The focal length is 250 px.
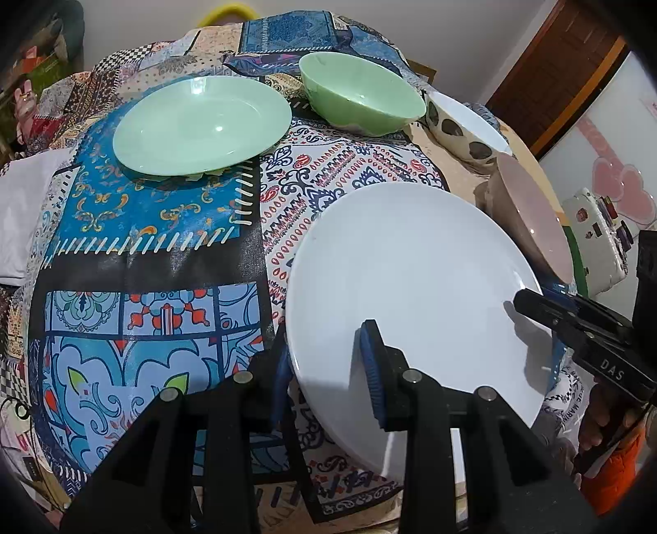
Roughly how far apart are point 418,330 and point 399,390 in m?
0.071

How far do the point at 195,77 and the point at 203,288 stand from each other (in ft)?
0.926

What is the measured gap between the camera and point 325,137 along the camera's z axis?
0.698 ft

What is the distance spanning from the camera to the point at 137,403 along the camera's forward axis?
96 millimetres

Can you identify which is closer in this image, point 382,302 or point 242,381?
point 242,381

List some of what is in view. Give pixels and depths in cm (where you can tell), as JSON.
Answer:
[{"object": "green plate", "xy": [201, 123], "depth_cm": 20.0}, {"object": "patterned tablecloth", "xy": [156, 263], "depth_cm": 13.6}, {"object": "white plate", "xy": [411, 288], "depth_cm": 14.9}, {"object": "green bowl", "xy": [361, 99]}]

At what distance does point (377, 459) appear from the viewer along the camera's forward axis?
0.266 ft

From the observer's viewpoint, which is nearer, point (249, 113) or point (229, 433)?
point (229, 433)

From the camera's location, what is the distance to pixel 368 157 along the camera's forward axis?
0.201 m

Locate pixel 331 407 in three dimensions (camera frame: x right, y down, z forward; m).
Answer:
(0.001, 0.058, 0.092)

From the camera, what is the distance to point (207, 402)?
0.065 meters

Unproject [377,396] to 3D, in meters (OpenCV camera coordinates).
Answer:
(0.016, 0.043, 0.074)

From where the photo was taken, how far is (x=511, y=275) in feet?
0.546

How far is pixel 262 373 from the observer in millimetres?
80

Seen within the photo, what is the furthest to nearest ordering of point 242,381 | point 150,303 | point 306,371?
point 150,303
point 306,371
point 242,381

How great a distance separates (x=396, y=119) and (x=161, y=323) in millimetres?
244

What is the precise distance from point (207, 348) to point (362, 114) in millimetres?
216

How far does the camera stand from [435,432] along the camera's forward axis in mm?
50
